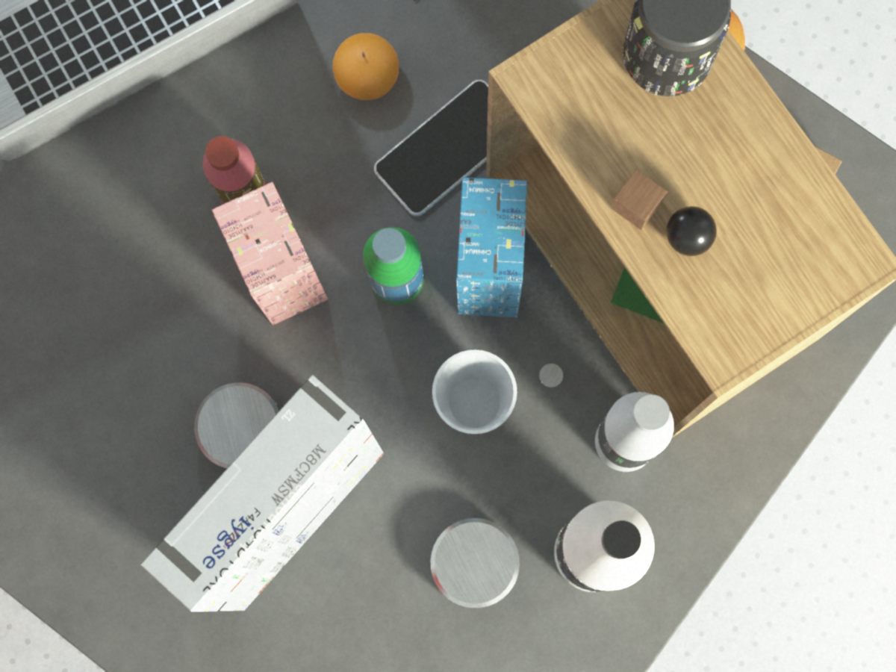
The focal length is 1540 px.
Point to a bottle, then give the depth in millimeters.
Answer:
(393, 265), 1423 millimeters

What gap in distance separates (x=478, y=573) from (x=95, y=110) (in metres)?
0.600

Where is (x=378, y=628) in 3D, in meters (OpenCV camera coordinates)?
(-0.068, 0.283, 1.491)

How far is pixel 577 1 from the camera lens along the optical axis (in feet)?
5.242

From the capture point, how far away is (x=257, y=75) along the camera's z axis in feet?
5.216

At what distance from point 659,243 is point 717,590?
1.160m

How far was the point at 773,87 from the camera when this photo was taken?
1.578m

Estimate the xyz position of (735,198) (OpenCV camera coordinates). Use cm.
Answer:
(23.3, -11.1, 124.5)

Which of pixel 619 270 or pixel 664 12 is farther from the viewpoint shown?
pixel 619 270

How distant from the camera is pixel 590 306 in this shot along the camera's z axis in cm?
153.6

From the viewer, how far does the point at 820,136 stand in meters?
1.568

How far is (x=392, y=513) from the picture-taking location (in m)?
1.510

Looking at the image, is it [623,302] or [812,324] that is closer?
[812,324]

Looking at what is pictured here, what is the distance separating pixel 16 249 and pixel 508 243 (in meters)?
0.526

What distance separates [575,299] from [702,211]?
13.46 inches

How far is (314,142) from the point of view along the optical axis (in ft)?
5.173

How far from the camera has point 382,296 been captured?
1526mm

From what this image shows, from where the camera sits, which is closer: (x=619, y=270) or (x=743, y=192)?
(x=743, y=192)
